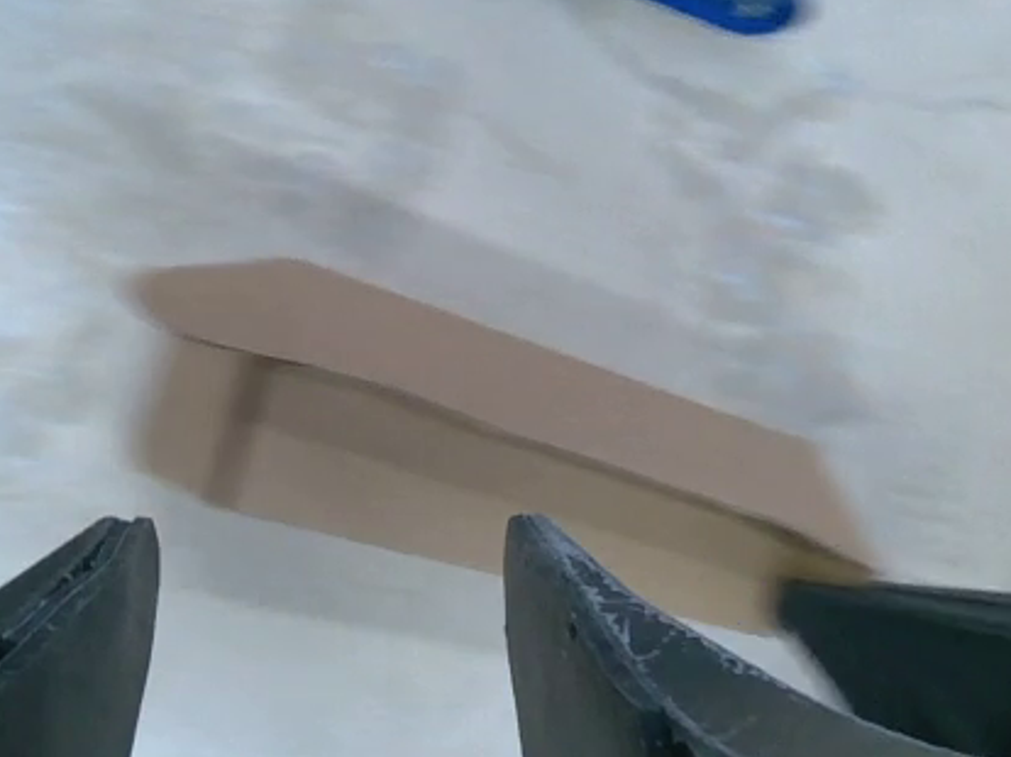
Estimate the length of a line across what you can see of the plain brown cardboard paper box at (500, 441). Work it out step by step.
True size: about 6.0 cm
Opposite edges: (470, 566), (526, 340)
Size in pixels = sqrt((526 - 470)^2 + (566 - 340)^2) = 233 px
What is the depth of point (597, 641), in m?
0.10
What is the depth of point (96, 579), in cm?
11.5
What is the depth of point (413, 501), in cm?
25.9
